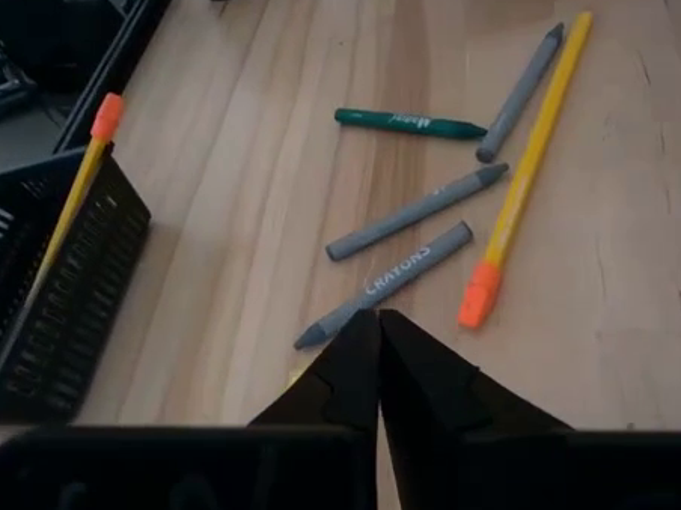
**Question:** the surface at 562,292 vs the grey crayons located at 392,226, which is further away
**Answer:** the grey crayons located at 392,226

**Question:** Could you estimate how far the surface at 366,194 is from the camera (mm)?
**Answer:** 241mm

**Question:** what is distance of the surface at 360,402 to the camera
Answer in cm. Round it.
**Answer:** 6cm

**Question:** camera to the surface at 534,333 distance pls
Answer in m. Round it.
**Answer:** 0.17m

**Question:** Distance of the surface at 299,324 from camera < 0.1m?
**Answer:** no

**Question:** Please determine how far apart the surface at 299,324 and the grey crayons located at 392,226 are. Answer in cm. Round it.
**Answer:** 6cm

